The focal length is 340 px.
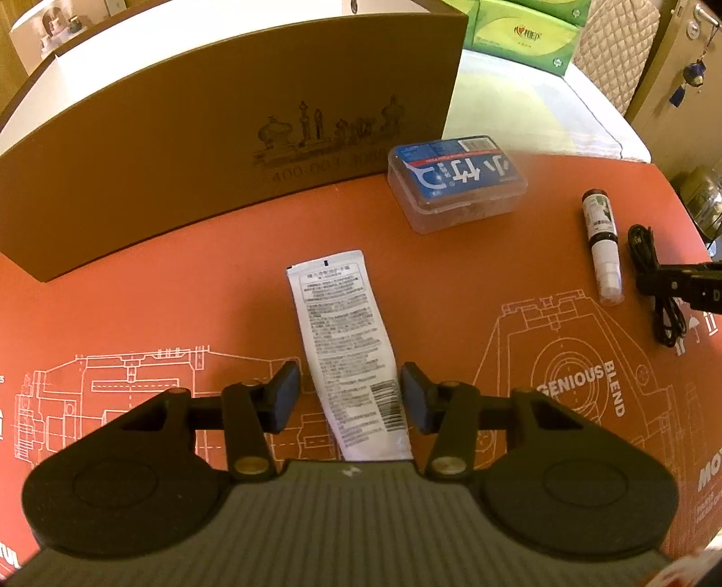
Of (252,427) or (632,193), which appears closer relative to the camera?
(252,427)

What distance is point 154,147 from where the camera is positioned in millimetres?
146

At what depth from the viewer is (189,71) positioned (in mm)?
116

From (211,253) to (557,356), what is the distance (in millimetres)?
222

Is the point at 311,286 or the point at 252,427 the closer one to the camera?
the point at 252,427

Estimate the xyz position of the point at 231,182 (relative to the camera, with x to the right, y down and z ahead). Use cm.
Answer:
(-7.4, -6.5, 19.2)

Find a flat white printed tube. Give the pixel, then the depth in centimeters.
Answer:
(342, 342), 16.4 centimeters

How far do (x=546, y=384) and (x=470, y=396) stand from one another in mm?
106

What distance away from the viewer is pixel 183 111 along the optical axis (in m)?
0.135

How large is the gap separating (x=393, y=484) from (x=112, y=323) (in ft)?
0.683

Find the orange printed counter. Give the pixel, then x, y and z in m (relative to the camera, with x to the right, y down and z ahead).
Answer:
(189, 289), at (-0.100, 0.001, 0.192)

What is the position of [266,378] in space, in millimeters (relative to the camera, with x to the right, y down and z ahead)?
(-45, 48, 168)

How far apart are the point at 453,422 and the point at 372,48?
0.540 ft

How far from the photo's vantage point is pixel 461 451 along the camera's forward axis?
0.064 metres

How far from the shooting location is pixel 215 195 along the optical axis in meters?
0.197

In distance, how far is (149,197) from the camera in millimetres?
175

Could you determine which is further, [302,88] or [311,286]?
[311,286]

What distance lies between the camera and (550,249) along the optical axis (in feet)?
0.664

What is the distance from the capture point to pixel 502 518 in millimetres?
43
